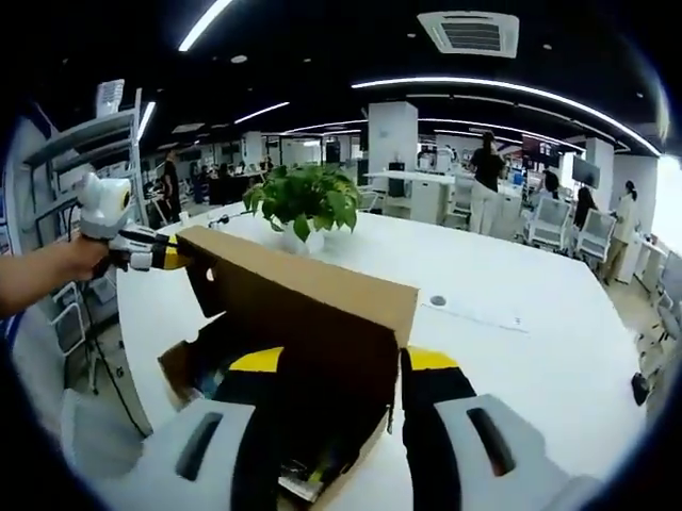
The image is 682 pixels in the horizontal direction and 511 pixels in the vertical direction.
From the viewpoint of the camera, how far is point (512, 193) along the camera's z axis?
88.58 inches

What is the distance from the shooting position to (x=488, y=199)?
2204 mm

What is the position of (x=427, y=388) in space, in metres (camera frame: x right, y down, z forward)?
(0.031, 0.050, 0.067)

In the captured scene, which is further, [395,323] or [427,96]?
[427,96]

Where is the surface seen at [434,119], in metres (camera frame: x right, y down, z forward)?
(2.576, -3.703, 5.134)

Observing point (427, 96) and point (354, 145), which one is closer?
point (427, 96)

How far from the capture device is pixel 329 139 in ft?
18.97

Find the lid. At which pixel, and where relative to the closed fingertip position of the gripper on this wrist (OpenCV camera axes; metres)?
(309,294), offset (-0.031, -0.030, 0.002)

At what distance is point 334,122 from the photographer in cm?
559.7

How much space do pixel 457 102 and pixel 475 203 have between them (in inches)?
148.17

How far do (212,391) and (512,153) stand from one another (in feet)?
23.13

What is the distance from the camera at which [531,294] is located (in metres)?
0.46

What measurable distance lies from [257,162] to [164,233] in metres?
5.65

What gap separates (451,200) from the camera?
2.97 m

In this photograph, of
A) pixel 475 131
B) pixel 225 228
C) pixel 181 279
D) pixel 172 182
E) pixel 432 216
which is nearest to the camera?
pixel 181 279

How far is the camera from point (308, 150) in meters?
5.96

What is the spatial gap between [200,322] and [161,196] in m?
5.36

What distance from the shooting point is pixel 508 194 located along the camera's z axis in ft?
7.09
